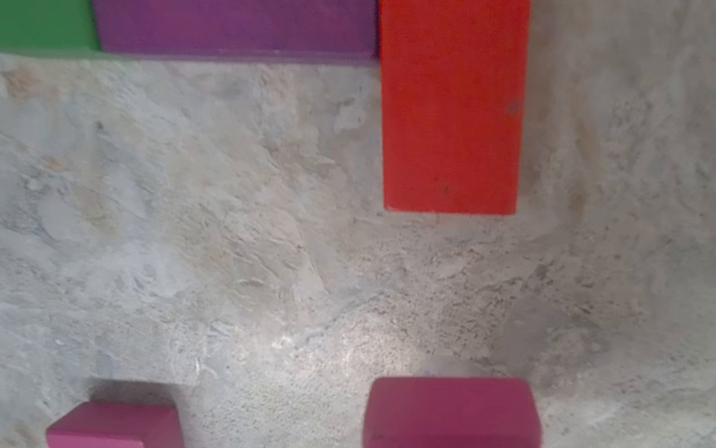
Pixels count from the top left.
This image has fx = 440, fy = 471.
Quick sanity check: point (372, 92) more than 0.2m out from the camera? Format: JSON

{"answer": false}

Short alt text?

Coloured blocks on a mottled grey surface

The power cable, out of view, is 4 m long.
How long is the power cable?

4 m

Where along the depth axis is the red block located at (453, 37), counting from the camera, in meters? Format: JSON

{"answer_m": 0.090}

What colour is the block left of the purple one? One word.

Green

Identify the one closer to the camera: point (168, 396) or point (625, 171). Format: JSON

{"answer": "point (625, 171)"}

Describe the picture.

Green, purple and red blocks sit side by side at the top of a mottled grey surface, with two pink gripper tips at the bottom edge.

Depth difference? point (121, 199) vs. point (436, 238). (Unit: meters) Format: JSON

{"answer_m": 0.024}

